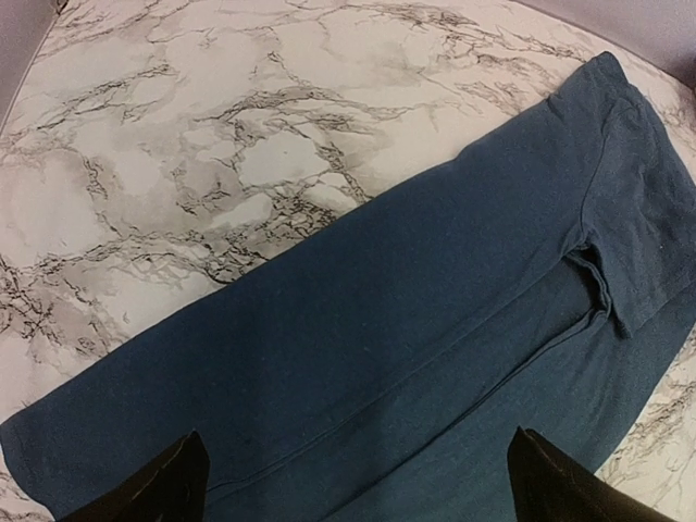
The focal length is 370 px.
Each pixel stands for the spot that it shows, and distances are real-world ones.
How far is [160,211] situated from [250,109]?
0.095m

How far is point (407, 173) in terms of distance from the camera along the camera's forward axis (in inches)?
9.58

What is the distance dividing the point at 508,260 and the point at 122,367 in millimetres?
260

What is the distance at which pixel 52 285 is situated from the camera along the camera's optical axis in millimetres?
192

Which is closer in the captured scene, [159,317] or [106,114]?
[159,317]

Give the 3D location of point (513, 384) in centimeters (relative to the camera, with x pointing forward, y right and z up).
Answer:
(21.7, 10.4, -7.6)

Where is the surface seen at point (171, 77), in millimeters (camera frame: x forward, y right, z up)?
(235, -143, 148)

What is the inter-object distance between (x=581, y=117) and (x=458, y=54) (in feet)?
0.415

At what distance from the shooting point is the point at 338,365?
0.206 meters

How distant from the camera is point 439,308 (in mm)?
222

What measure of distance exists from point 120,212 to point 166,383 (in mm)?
116

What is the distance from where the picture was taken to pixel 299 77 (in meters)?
0.249

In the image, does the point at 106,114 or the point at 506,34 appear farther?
the point at 506,34

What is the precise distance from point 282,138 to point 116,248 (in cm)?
13.3

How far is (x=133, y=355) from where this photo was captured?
19.1 centimetres

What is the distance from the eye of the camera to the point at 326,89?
0.249 meters

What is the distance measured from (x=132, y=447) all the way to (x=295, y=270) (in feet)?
0.501

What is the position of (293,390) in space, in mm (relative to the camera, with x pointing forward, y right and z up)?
(200, -35, -70)

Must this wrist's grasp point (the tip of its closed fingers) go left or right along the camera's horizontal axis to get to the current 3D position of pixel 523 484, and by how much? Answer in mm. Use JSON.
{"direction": "right", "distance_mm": 45}

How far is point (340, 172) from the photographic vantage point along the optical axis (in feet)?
0.775

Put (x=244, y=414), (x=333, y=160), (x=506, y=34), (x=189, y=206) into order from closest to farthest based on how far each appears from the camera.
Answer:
(x=244, y=414) → (x=189, y=206) → (x=333, y=160) → (x=506, y=34)

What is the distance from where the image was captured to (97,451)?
0.173 meters

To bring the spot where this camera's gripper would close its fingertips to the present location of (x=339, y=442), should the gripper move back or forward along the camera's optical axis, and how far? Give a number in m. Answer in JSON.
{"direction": "forward", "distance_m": 0.105}

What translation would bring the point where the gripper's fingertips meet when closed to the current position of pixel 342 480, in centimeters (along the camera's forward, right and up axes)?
(10.0, -0.9, -7.2)

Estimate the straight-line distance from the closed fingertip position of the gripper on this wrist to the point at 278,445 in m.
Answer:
0.120

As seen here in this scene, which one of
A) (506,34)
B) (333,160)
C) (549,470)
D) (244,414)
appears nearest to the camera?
(549,470)

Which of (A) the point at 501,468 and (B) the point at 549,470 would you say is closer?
(B) the point at 549,470
